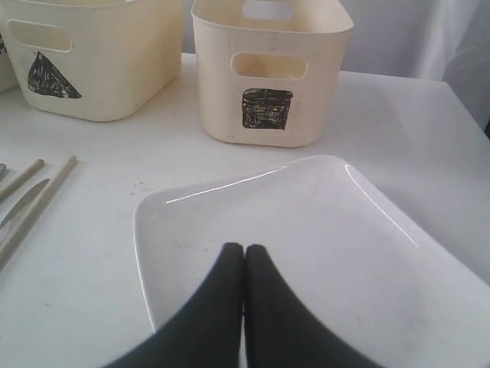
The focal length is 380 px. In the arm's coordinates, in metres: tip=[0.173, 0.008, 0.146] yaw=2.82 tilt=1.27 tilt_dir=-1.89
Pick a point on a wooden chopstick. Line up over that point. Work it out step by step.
Wooden chopstick: at (23, 226)
Spot straight below the gripper: below the picture
Gap right in the picture ~ -0.194 m
Gap up in the picture ~ 0.163 m
Picture right, in the arm's axes = (cos(yaw), sin(yaw)) = (cos(2.82), sin(2.82)) = (-0.949, 0.316)
Picture up, in the arm's axes = (-sin(yaw), cos(yaw)) = (-0.316, -0.949)
Move = gap right * picture right + gap up * picture up = -0.194 * (-0.949, 0.316) + 0.163 * (-0.316, -0.949) = (0.133, -0.216) m
Target = tip + move = (0.173, 0.008) + (0.133, -0.216) = (0.306, -0.208) m
Distance to move = sqrt(0.133**2 + (-0.216)**2) = 0.254 m
Lined up already (within 0.02 m)? 0.254 >= 0.02, so no
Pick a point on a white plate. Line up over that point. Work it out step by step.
White plate: at (364, 268)
Spot straight below the gripper: below the picture
Gap right in the picture ~ 0.105 m
Gap up in the picture ~ 0.127 m
Picture right, in the arm's axes = (cos(yaw), sin(yaw)) = (cos(2.82), sin(2.82)) = (-0.949, 0.316)
Picture up, in the arm's axes = (-sin(yaw), cos(yaw)) = (-0.316, -0.949)
Move = gap right * picture right + gap up * picture up = 0.105 * (-0.949, 0.316) + 0.127 * (-0.316, -0.949) = (-0.140, -0.087) m
Target = tip + move = (0.173, 0.008) + (-0.140, -0.087) = (0.033, -0.079) m
Distance to move = sqrt((-0.140)**2 + (-0.087)**2) = 0.165 m
Lined up already (within 0.02 m)? 0.165 >= 0.02, so no
